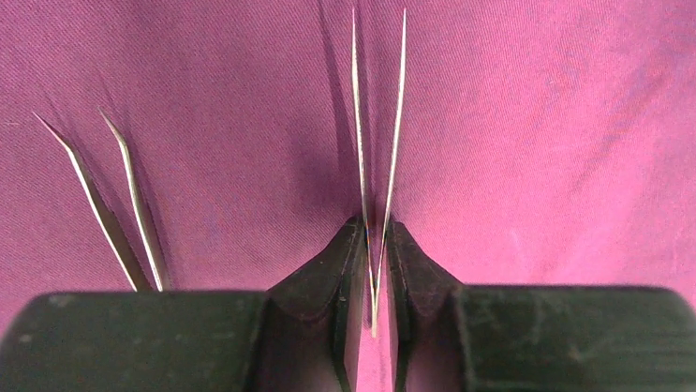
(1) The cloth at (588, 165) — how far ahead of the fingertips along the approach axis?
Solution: 0.030 m in the pointing direction.
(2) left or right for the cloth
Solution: Looks like right.
